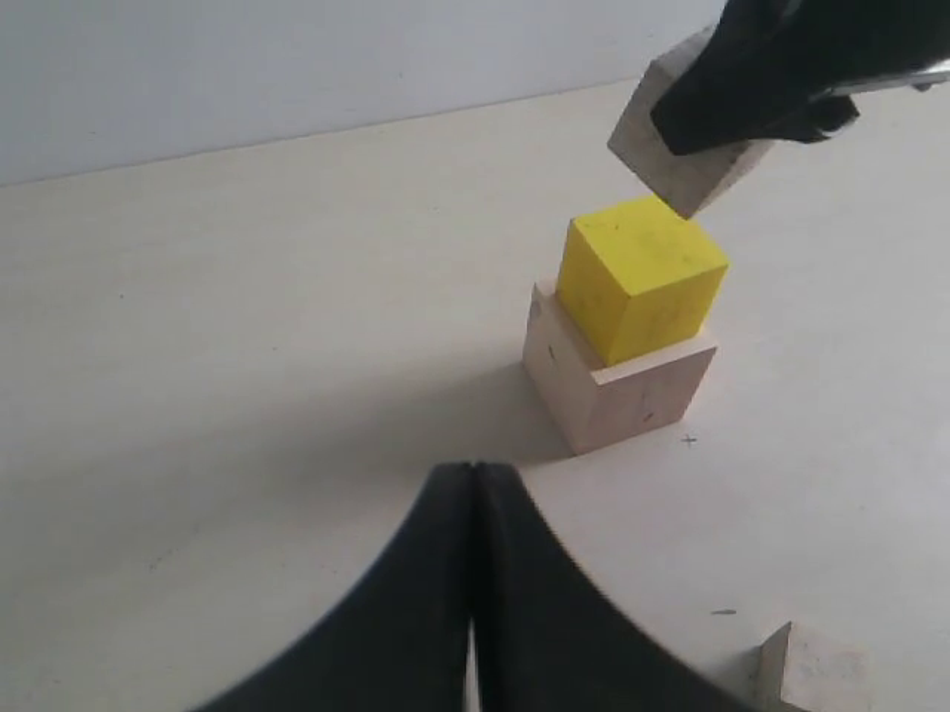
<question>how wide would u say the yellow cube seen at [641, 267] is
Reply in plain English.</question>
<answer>The width of the yellow cube seen at [641, 267] is 0.091 m.</answer>
